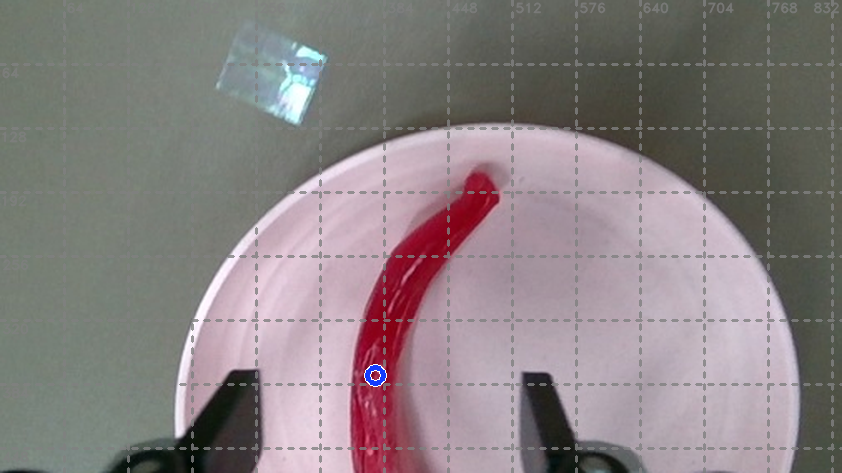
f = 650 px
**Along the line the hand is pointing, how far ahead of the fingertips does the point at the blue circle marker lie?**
About 4 cm, forward only.

